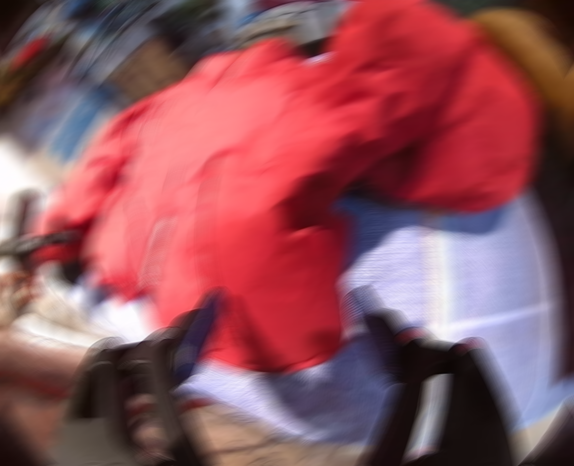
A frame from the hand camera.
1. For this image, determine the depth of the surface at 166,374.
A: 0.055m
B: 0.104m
A
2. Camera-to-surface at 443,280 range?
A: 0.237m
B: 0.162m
B
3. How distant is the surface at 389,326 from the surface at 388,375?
0.023m
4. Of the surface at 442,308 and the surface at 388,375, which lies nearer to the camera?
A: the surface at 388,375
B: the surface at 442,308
A
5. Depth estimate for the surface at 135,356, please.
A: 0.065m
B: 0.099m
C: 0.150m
A
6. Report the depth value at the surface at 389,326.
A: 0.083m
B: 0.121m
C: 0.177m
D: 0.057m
A
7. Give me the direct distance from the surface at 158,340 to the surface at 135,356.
0.014m
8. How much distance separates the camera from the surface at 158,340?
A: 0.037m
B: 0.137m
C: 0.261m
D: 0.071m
D
